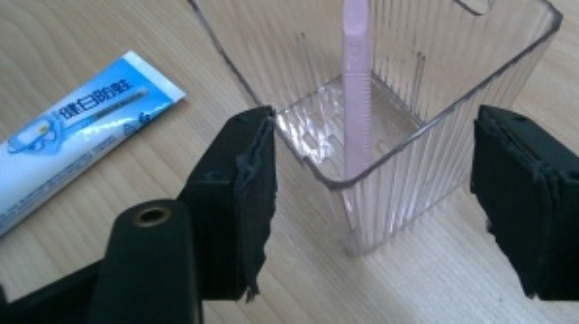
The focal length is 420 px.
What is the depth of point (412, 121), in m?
0.246
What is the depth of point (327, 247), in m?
0.212
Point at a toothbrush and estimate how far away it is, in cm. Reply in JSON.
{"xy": [356, 0], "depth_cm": 18.0}
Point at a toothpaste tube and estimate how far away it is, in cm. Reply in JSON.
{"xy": [12, 179], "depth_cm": 22.2}
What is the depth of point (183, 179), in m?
0.240
